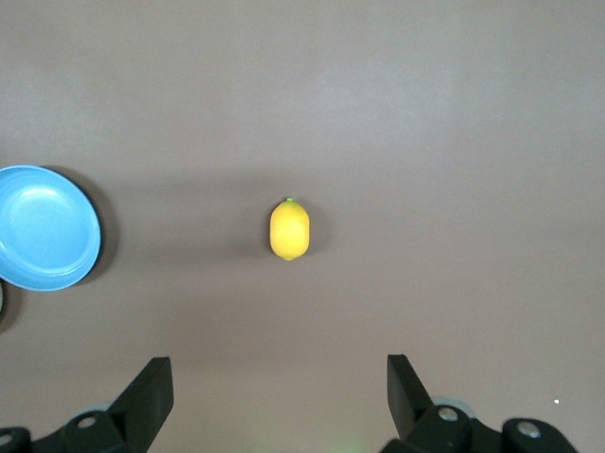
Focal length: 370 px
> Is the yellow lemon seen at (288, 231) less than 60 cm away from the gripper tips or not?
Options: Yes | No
Yes
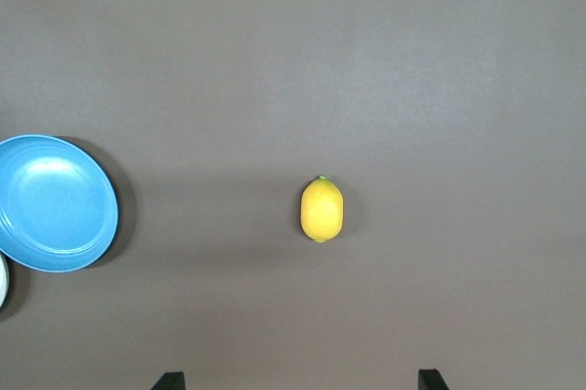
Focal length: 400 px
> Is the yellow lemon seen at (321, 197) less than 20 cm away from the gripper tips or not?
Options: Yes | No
No
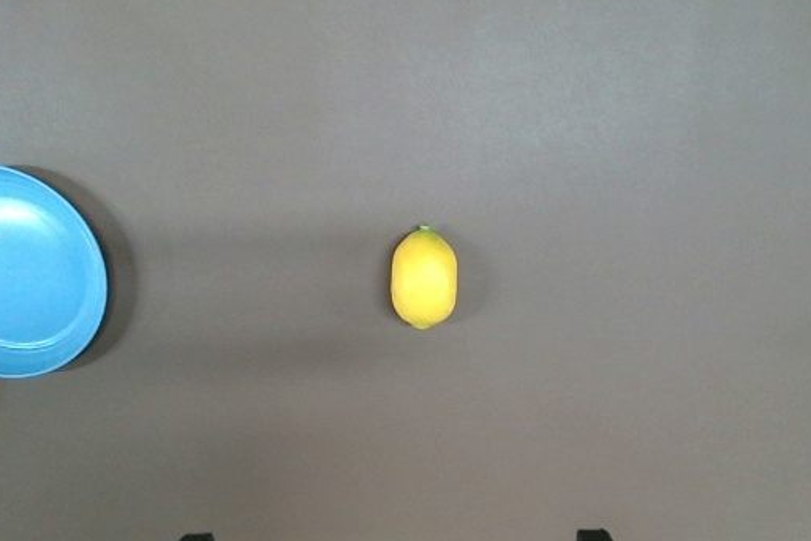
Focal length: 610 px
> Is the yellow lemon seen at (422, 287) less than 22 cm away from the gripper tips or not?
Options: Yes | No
No
